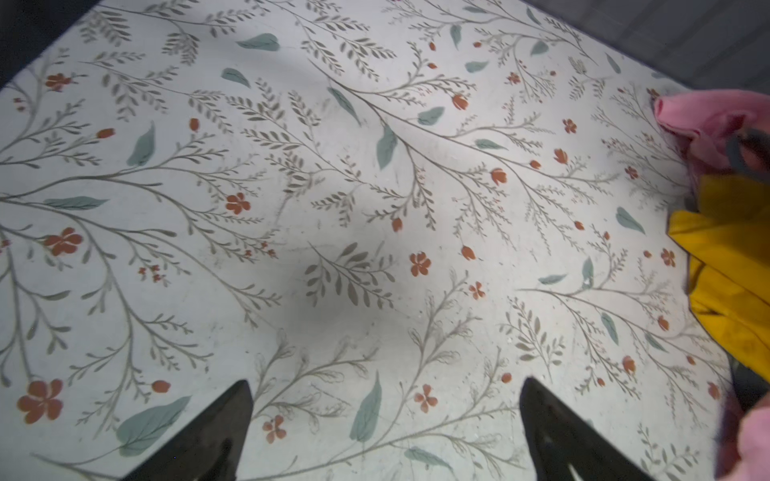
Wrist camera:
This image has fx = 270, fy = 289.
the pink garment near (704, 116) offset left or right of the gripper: Right by 34.5 cm
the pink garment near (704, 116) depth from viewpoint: 28.8 cm
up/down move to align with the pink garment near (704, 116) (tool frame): Up by 7.0 cm
